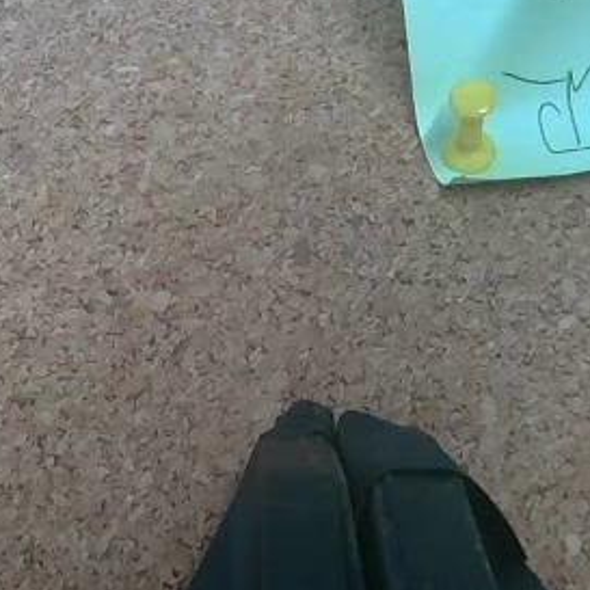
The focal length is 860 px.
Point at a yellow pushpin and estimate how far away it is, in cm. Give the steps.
Location: (470, 150)
Opposite edges: (470, 81), (470, 173)
Span in pixels = 173 − 81 = 92 px
Actual span ≈ 1.3 cm
Depth = focal length × actual span ÷ span in pixels = 860 × 1.3 ÷ 92 = 12.2 cm
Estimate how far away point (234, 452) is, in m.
0.10
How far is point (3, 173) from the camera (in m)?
0.13
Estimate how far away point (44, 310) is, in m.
0.12
